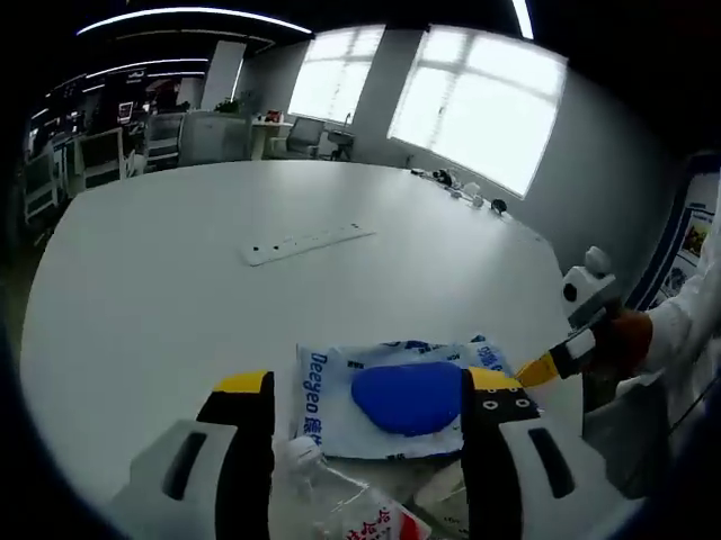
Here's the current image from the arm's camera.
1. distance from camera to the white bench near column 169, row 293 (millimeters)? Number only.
217
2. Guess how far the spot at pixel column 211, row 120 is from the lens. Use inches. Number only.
38.0
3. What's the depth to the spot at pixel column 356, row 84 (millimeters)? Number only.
2634
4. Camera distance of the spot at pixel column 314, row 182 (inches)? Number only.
27.6
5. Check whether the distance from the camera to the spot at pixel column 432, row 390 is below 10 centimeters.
No.
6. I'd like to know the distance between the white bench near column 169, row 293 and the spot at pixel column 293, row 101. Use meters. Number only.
4.571
